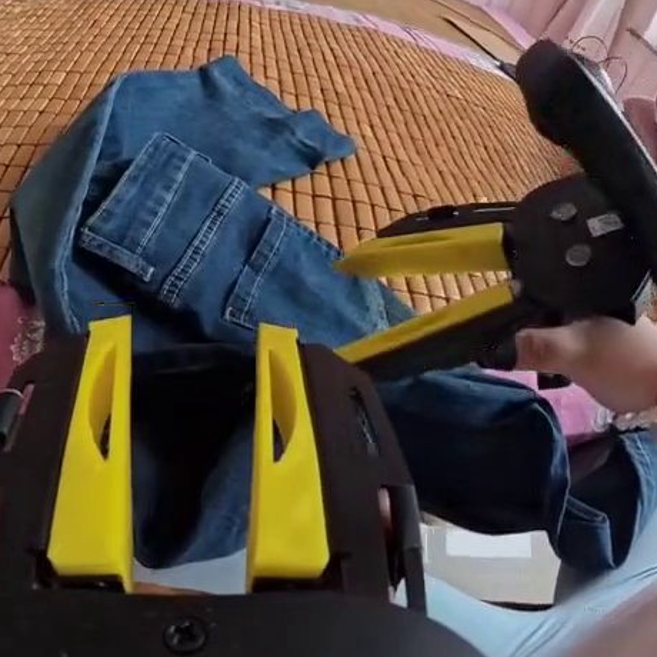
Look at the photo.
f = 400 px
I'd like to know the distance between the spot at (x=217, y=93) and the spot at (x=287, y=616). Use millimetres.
The distance from the spot at (x=217, y=93) to the spot at (x=287, y=616) is 644 mm.

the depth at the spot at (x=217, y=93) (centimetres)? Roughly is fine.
Measured from the camera, the spot at (x=217, y=93) is 53 cm away.

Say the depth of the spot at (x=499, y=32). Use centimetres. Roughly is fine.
The estimated depth of the spot at (x=499, y=32) from the camera is 157 cm.

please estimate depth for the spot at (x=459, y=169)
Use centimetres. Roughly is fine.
The z-distance from the camera to the spot at (x=459, y=169) is 71 cm.

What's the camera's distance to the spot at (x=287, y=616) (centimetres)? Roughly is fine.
The distance from the camera to the spot at (x=287, y=616) is 5 cm.

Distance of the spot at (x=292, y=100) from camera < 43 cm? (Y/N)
N.

